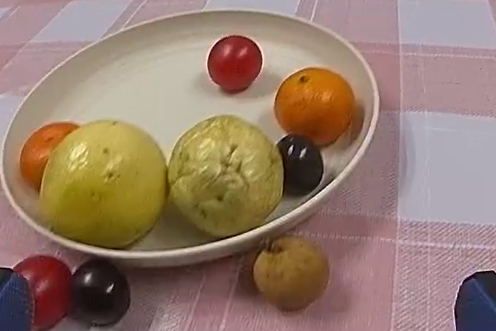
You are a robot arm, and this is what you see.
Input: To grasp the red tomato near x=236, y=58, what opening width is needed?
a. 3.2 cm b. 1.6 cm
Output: a. 3.2 cm
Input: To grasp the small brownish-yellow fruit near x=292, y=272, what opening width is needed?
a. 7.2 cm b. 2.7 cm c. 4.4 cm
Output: b. 2.7 cm
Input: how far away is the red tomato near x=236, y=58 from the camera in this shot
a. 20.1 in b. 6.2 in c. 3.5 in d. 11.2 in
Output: d. 11.2 in
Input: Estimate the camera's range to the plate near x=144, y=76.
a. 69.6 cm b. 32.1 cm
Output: b. 32.1 cm
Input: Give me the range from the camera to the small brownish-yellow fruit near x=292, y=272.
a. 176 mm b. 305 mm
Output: a. 176 mm
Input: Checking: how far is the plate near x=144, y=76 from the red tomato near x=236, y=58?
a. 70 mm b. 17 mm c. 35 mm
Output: a. 70 mm
